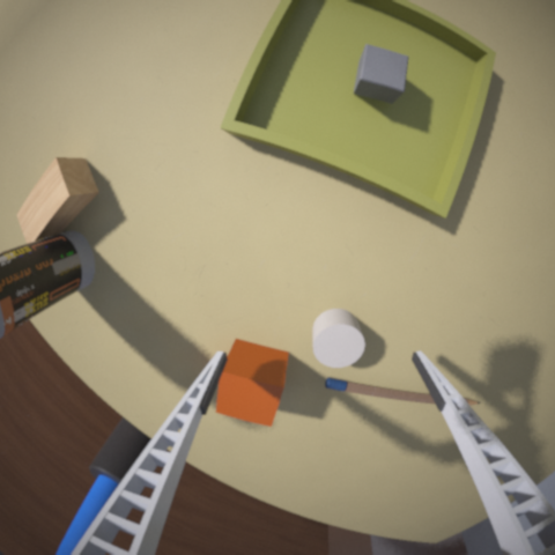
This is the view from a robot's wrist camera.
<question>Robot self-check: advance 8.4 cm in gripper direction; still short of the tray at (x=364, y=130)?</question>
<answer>No.</answer>
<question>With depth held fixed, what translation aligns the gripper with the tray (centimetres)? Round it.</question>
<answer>Right 2 cm; up 12 cm.</answer>
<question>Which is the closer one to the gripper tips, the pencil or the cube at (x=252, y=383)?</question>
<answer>The cube.</answer>
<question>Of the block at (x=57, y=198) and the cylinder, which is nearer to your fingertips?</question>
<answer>The cylinder.</answer>
